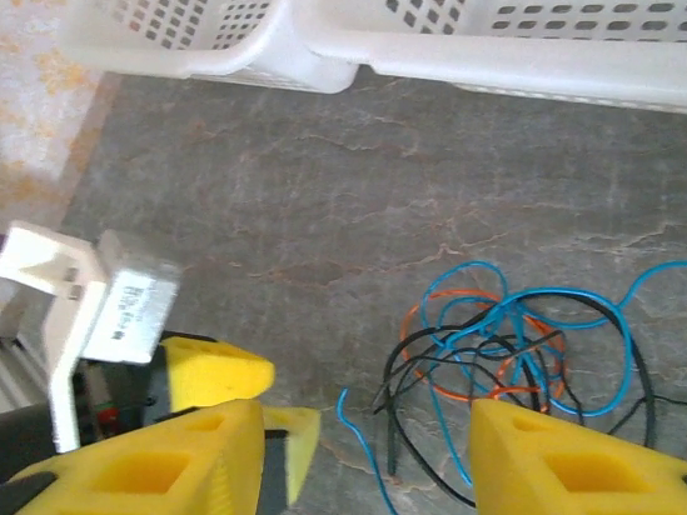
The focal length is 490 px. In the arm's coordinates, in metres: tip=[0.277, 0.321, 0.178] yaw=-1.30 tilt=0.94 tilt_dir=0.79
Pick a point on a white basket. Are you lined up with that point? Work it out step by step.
White basket: pixel (178, 10)
Where the gripper would land if it went straight down: (565, 409)
Offset right in the image ≈ -0.273 m
Offset up in the image ≈ 0.332 m
Image right, in the arm's axes = (cos(yaw), sin(yaw)) = (cos(-1.30), sin(-1.30)) = (0.267, -0.964)
Image up, in the arm's axes = (-sin(yaw), cos(yaw)) = (0.964, 0.267)
Move = offset right · image right + offset up · image up = -0.273 · (0.267, -0.964) + 0.332 · (0.964, 0.267) = (0.247, 0.352) m
Goal = tip + move = (0.277, 0.321) + (0.247, 0.352) = (0.524, 0.673) m
Length of the move = √(0.247² + 0.352²) = 0.430 m
Lined up (within 0.02 m)? 0.430 ≥ 0.02, so no
